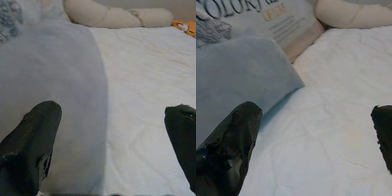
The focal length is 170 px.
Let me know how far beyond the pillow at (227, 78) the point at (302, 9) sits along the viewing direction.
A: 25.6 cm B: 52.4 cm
B

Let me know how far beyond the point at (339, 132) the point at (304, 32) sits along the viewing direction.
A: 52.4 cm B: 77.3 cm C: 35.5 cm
A

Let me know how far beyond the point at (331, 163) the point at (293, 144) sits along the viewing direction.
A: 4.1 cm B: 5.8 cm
B

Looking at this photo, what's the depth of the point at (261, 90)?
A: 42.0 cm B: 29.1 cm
A

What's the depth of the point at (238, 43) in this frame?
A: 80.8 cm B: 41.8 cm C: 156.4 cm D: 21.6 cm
B

